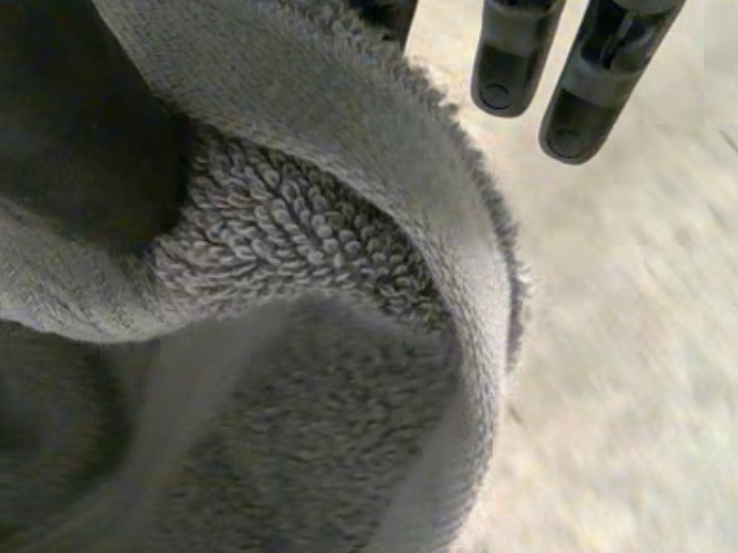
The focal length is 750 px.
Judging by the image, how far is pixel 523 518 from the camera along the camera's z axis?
596mm

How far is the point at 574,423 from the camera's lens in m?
0.601

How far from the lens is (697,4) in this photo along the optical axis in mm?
642

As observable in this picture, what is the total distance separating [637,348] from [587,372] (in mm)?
40

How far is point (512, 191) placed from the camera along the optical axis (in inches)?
25.86

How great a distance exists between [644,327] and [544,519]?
0.169m

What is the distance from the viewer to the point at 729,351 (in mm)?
581

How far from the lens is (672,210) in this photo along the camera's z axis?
0.615m

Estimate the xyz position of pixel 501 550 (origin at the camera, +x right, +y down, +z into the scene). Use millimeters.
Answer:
(105, 219, 596)

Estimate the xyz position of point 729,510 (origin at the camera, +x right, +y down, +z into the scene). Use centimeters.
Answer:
(25.8, 17.0, 55.8)

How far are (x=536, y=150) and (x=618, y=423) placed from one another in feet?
0.771

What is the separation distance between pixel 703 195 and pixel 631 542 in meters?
0.271

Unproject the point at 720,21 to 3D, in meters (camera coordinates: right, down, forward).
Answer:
(0.273, -0.199, 0.635)

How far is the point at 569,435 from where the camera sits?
0.600m

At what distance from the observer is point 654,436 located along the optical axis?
583mm

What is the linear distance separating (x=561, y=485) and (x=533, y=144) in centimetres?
28.3

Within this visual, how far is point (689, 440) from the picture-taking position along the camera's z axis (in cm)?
57.6
